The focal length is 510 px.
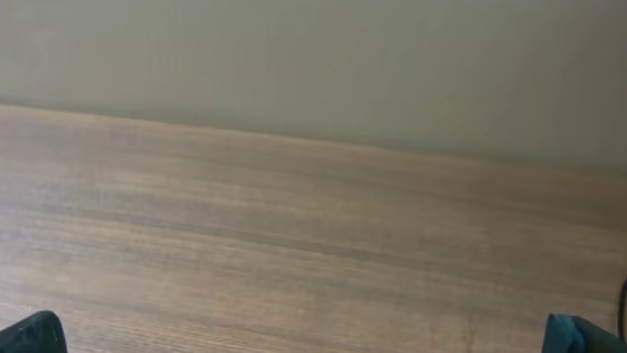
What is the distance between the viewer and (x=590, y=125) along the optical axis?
59.1 centimetres

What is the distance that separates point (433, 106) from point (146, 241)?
367 millimetres

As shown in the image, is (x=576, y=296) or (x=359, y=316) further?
(x=576, y=296)

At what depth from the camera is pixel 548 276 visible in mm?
422

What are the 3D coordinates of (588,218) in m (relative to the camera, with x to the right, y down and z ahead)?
(0.276, 0.042, 0.505)

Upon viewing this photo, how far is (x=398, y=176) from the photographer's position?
22.06 inches

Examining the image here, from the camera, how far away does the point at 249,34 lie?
602mm

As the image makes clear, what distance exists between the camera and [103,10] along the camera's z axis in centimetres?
61.4

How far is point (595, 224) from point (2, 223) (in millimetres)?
554

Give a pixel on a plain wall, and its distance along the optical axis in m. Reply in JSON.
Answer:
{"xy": [317, 2], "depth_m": 0.573}

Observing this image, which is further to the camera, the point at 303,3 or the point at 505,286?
the point at 303,3

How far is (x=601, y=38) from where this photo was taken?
1.790 feet

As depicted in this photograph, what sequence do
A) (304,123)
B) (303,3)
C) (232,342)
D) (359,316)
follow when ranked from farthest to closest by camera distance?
(304,123) → (303,3) → (359,316) → (232,342)

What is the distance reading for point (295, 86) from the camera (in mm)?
623

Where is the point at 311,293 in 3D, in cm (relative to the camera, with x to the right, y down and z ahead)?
(-0.2, 8.8, 38.8)

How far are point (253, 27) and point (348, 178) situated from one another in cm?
21.6

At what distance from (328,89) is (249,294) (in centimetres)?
31.4

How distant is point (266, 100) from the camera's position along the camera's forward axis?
2.092ft
